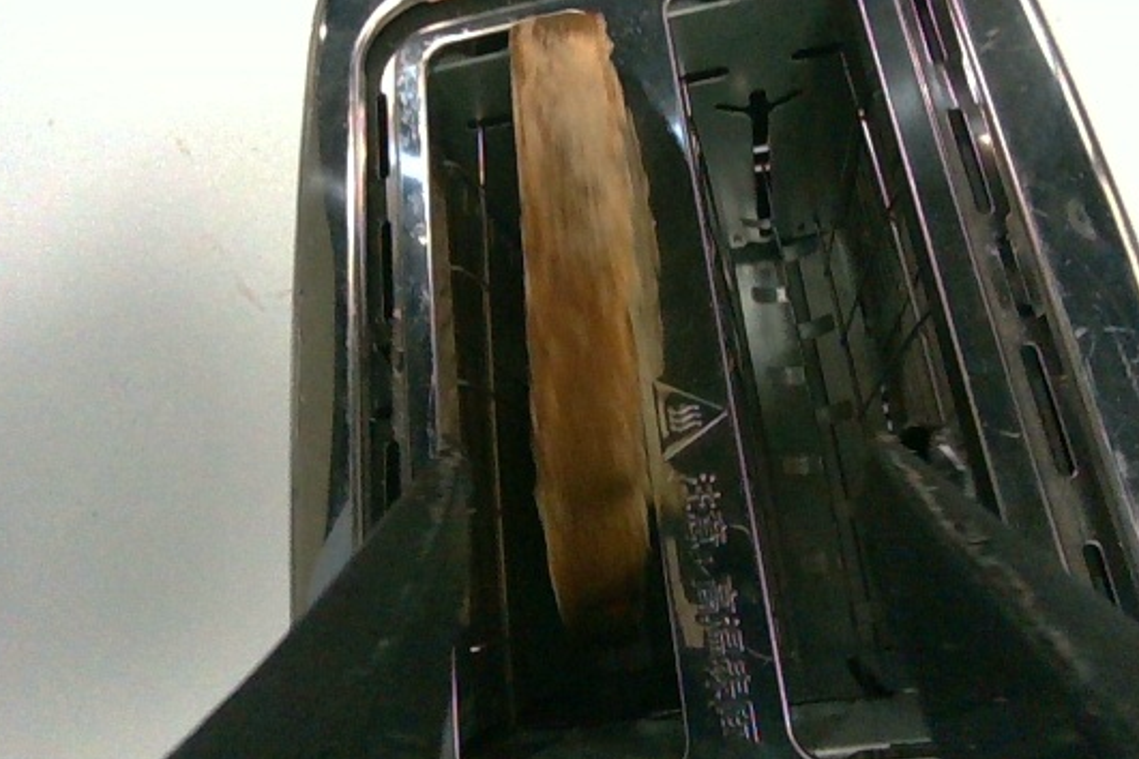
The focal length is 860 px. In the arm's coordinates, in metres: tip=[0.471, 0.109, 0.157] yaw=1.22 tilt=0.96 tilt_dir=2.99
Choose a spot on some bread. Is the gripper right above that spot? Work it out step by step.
Bread: at (584, 363)
Going straight down, the gripper lands at: (676, 510)
Gap right in the image ~ -0.009 m
Gap up in the image ~ 0.018 m
Image right, in the arm's axes = (cos(yaw), sin(yaw)) = (cos(1.22), sin(1.22)) = (0.344, 0.939)
Image up, in the arm's axes = (-sin(yaw), cos(yaw)) = (-0.939, 0.344)
Move = gap right * image right + gap up * image up = -0.009 * (0.344, 0.939) + 0.018 * (-0.939, 0.344) = (-0.020, -0.002) m
Target = tip + move = (0.471, 0.109) + (-0.020, -0.002) = (0.451, 0.107) m
Length of the move = sqrt((-0.020)**2 + (-0.002)**2) = 0.02010 m
Lined up (within 0.02 m)? 0.02010 >= 0.02, so no
